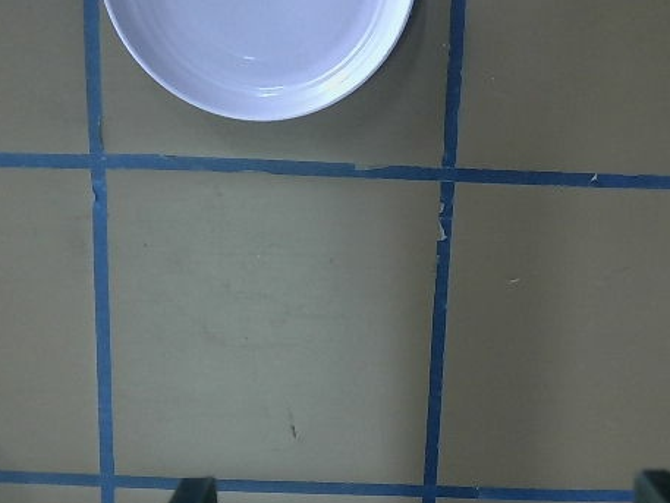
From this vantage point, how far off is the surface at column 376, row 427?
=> The surface at column 376, row 427 sits about 50.7 centimetres away.
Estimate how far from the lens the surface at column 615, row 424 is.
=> The surface at column 615, row 424 sits about 50.0 centimetres away.
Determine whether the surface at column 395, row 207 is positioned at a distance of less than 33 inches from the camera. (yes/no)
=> yes
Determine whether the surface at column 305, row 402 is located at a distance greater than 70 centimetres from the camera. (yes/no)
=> no
